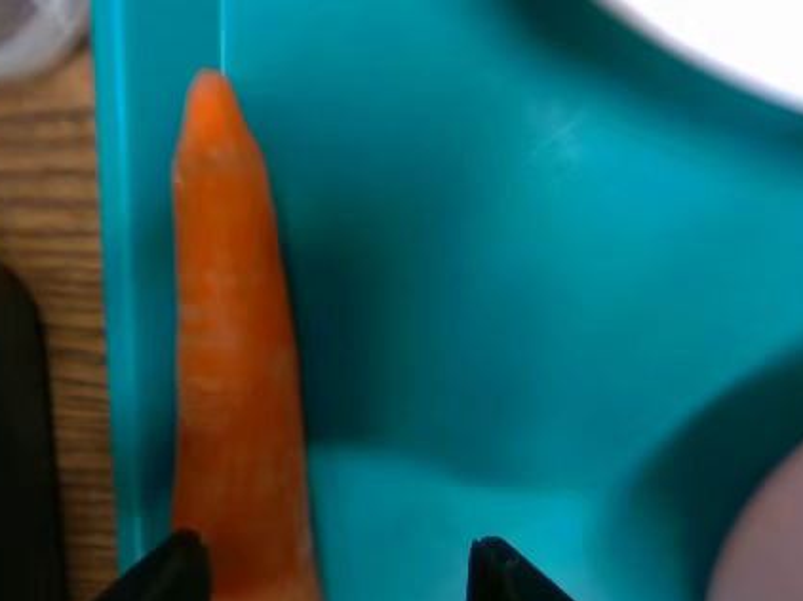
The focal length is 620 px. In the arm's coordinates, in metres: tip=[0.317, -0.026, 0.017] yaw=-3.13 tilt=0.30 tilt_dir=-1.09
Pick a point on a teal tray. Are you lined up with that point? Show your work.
Teal tray: pixel (619, 259)
Where the gripper would land: (351, 500)
Error right in the picture ≈ 0.045 m
Error up in the picture ≈ 0.046 m
Picture right, in the arm's axes = (cos(yaw), sin(yaw)) = (cos(-3.13), sin(-3.13)) = (-1.000, -0.012)
Picture up, in the arm's axes = (-sin(yaw), cos(yaw)) = (0.012, -1.000)
Move = error right · picture right + error up · picture up = 0.045 · (-1.000, -0.012) + 0.046 · (0.012, -1.000) = (-0.044, -0.047) m
New position = tip + move = (0.317, -0.026) + (-0.044, -0.047) = (0.273, -0.073) m
Distance to move = √((-0.044)² + (-0.047)²) = 0.064 m
Lined up (within 0.02 m)? 0.064 ≥ 0.02, so no
